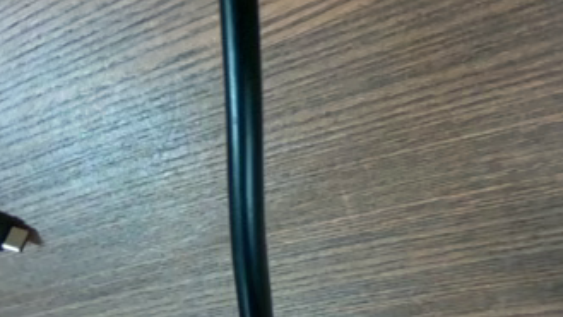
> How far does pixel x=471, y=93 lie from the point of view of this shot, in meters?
About 0.139 m from the camera.
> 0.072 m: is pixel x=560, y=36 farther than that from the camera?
yes
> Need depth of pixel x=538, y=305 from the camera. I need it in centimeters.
Roughly 14.3 cm.
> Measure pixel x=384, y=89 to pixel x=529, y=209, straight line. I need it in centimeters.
About 4.7 cm, straight-line.
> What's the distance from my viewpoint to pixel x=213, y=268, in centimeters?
16.8 cm.
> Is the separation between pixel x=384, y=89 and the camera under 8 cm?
no
